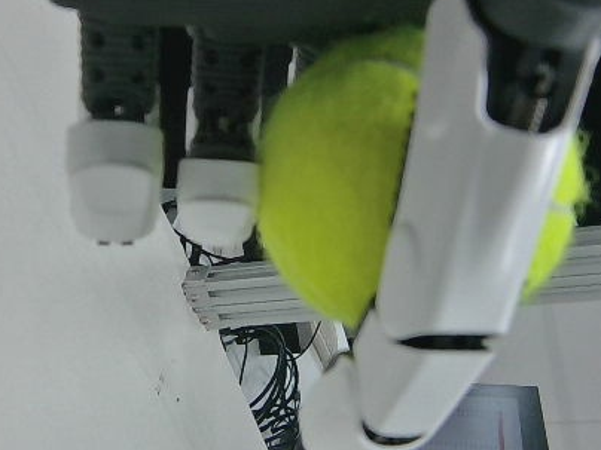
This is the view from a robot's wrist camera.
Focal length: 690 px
[request] i need the depth for the point at [460, 303]
(in millimetres) Tell me briefly.
[reply] About 91 mm.
[request] Estimate the camera's range to the point at [579, 183]. (in millimetres) Answer in a sentence.
[reply] The point at [579, 183] sits about 118 mm away.
[request] Which is nearer to the camera, would you say: the point at [278, 125] or the point at [220, 311]? Answer in a sentence.
[reply] Pretty sure it's the point at [278, 125].
